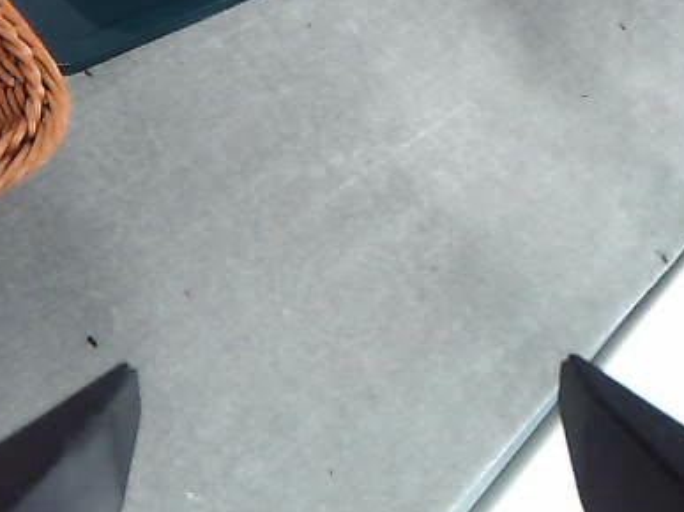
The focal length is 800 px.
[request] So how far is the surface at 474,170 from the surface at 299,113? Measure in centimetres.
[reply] 10.2 centimeters
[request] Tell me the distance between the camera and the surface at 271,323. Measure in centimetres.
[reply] 35.9 centimeters
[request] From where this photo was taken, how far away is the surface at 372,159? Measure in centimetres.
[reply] 40.7 centimeters
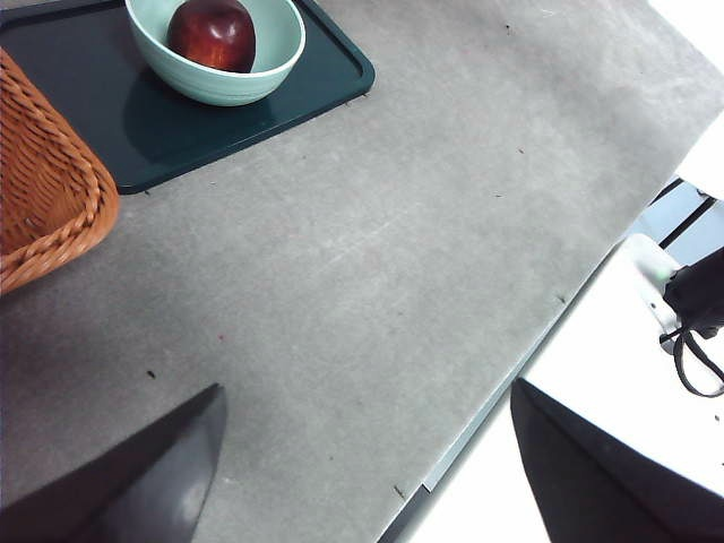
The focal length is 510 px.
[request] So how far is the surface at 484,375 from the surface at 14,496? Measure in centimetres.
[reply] 28.3 centimeters
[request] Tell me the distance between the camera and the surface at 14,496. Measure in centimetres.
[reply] 24.0 centimeters
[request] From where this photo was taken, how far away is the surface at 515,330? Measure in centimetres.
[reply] 40.0 centimeters
